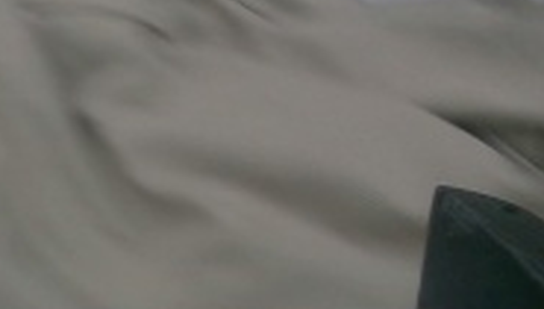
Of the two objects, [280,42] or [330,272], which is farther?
[280,42]

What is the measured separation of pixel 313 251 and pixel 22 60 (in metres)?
0.126

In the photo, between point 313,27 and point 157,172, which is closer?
point 157,172

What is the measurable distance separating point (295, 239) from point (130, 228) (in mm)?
52

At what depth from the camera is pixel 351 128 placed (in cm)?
23.8

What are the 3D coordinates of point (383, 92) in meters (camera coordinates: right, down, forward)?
(0.040, -0.023, 0.252)

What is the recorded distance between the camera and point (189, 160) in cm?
22.0

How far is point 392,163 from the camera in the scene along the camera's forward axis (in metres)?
0.230

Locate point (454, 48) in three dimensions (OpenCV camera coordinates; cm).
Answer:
(7.0, -4.1, 27.6)

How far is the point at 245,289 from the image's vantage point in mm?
191

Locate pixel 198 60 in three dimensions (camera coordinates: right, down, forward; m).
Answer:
(-0.030, -0.037, 0.253)

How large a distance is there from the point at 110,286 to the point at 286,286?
0.173 ft

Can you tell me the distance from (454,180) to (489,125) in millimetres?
33

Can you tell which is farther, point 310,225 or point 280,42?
point 280,42

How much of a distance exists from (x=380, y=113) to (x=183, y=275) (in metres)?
0.097

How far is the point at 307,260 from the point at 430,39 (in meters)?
0.121

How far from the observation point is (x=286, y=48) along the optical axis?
10.44 inches

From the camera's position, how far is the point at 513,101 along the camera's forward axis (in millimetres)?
252

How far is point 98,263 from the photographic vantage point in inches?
7.41

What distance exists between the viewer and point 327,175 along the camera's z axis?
0.737ft

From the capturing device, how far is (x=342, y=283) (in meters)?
0.197
